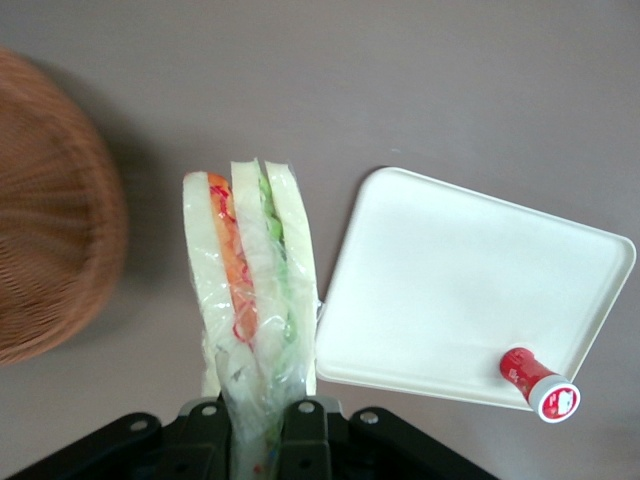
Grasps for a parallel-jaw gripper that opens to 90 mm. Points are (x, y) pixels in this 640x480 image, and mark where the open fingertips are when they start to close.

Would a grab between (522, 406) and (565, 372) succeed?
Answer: Yes

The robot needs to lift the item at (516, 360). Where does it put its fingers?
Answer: [[519, 408], [564, 366]]

